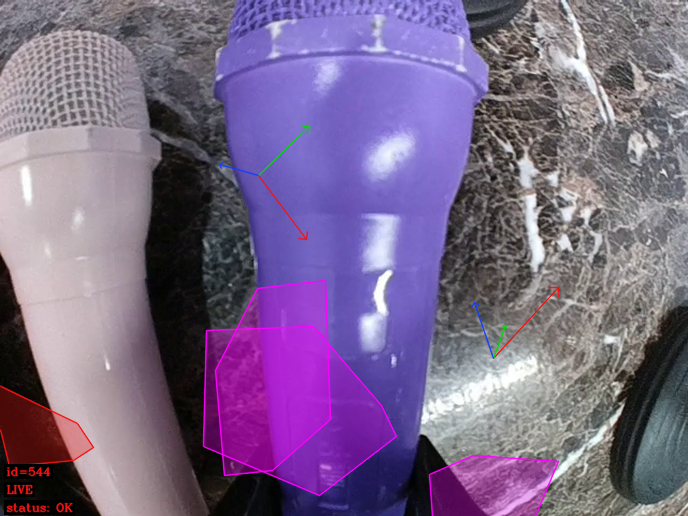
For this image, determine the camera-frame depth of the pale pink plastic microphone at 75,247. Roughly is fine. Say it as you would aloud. six centimetres
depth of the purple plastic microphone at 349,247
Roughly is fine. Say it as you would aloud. five centimetres
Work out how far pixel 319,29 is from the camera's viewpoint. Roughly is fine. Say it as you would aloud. four centimetres
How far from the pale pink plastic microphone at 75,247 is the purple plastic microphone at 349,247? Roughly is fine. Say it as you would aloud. six centimetres
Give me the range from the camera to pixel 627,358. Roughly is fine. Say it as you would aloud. twelve centimetres
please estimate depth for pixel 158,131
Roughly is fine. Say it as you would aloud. ten centimetres
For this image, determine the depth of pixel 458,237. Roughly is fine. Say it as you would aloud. eleven centimetres
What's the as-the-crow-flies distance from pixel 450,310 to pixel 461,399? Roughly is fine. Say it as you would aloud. three centimetres
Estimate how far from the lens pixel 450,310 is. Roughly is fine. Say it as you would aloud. eleven centimetres
